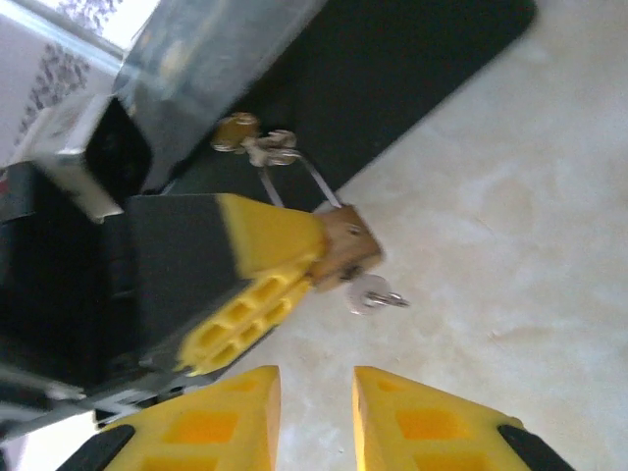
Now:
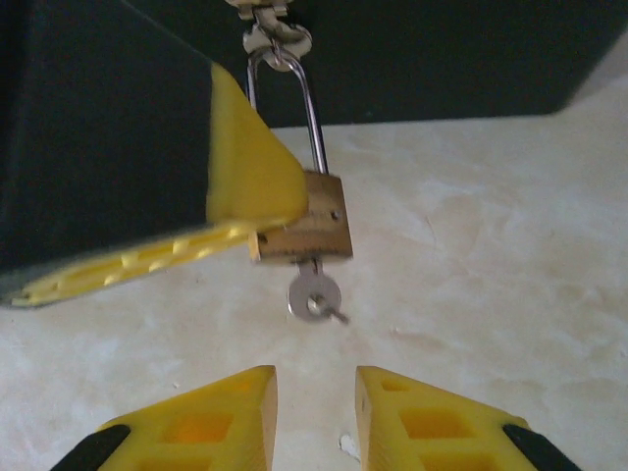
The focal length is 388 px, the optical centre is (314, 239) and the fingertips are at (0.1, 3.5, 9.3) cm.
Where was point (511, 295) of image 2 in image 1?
[596, 246]
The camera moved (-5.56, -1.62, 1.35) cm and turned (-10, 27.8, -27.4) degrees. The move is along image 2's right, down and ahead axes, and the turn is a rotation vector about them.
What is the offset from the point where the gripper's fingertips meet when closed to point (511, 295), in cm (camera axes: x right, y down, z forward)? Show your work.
Match in image 1: (596, 246)
Lens distortion: small
Corrected for the turn = (596, 246) rotated by (10, -27.8, 27.4) degrees = (361, 250)
Parallax in x = 361 - 511 = -150 px
Pixels from centre = 361 - 314 = 47 px
Depth = (focal length * move right - pixels from centre * move ahead) / parallax = (388 * (-5.56) - 47 * 1.35) / (-150) = (-2157.28 - 63.45) / (-150) = -2220.73 / (-150) = 14.8 cm
Right of the camera = (x - centre x) * depth / focal length = (511 - 314) * 14.8 / 388 = 7.5 cm
Down from the camera = (y - centre y) * depth / focal length = (295 - 239) * 14.8 / 388 = 2.1 cm
Offset = (right, down, depth) - fingertips = (7.5, 2.1, 14.8) - (0.1, 3.5, 9.3) = (7.4, -1.4, 5.5) cm
Would closing now pinch that exact spot? no
